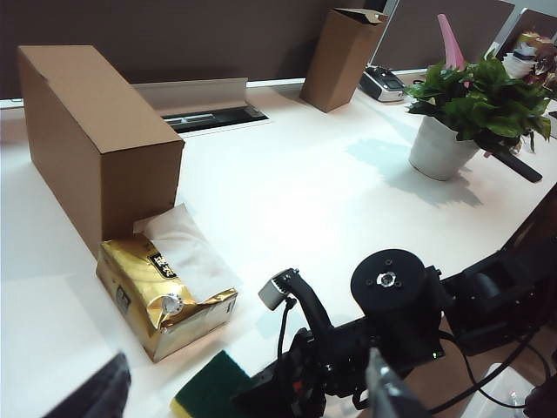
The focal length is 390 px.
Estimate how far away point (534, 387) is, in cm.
56.0
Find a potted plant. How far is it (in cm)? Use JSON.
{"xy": [476, 108], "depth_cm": 81.1}
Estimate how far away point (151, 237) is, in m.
0.462
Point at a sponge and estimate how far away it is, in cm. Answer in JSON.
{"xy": [205, 395], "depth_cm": 38.0}
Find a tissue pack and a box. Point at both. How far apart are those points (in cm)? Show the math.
Tissue pack: at (153, 300), depth: about 40.7 cm
Box: at (107, 156), depth: about 38.4 cm
Difference in the image plane: about 14.9 cm
Depth difference = 40.7 - 38.4 = 2.3 cm
Straight-line distance = sqrt(difference in the image plane^2 + depth difference^2) = sqrt(14.9^2 + 2.3^2) = 15.1 cm
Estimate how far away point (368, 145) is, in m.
1.010
